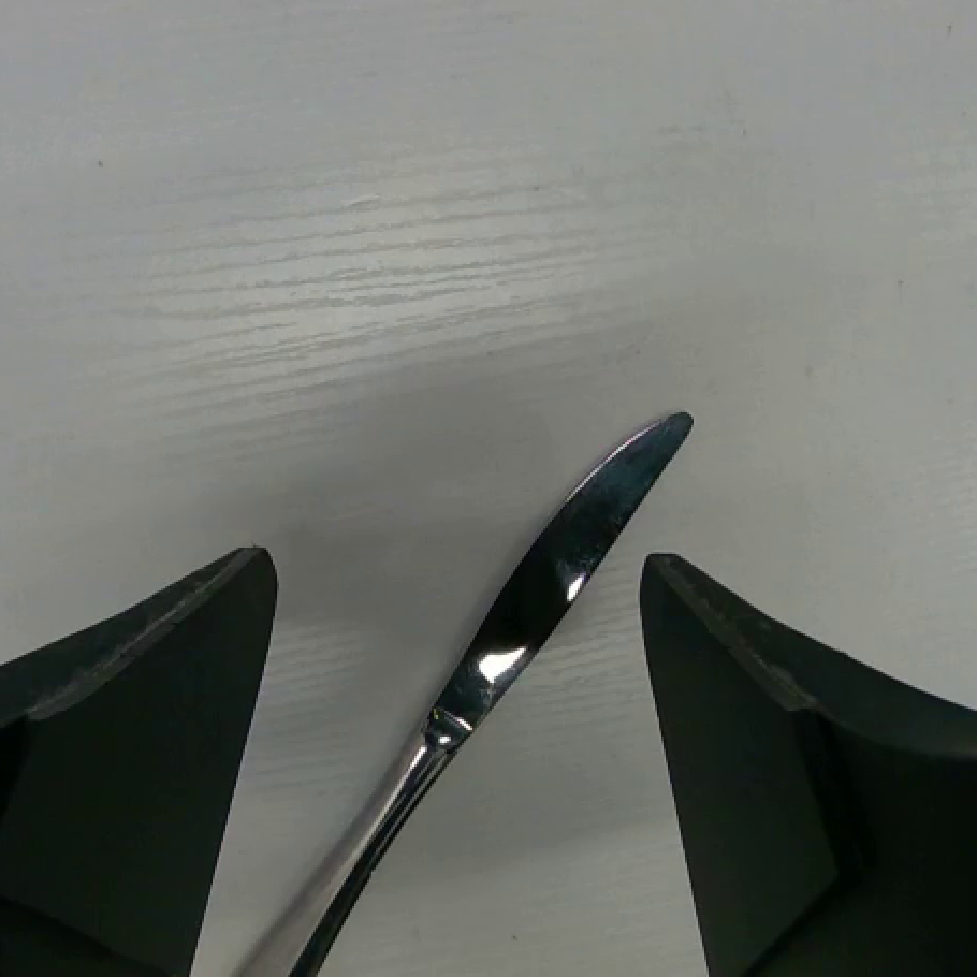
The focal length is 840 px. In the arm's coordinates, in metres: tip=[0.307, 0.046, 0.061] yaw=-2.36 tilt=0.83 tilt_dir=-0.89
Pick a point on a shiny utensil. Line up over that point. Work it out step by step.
Shiny utensil: at (555, 570)
Spot straight below the gripper: (441, 537)
Error right in the picture: about 0.026 m
Error up in the picture: about -0.008 m
Picture right, in the arm's axes = (cos(yaw), sin(yaw)) = (cos(-2.36), sin(-2.36)) = (-0.710, -0.704)
Picture up, in the arm's axes = (-sin(yaw), cos(yaw)) = (0.704, -0.710)
Move = error right * picture right + error up * picture up = 0.026 * (-0.710, -0.704) + (-0.008) * (0.704, -0.710) = (-0.024, -0.013) m
Target = tip + move = (0.307, 0.046) + (-0.024, -0.013) = (0.283, 0.033) m
Distance to move = sqrt((-0.024)^2 + (-0.013)^2) = 0.027 m
Already lined up (within 0.02 m)? 0.027 >= 0.02, so no
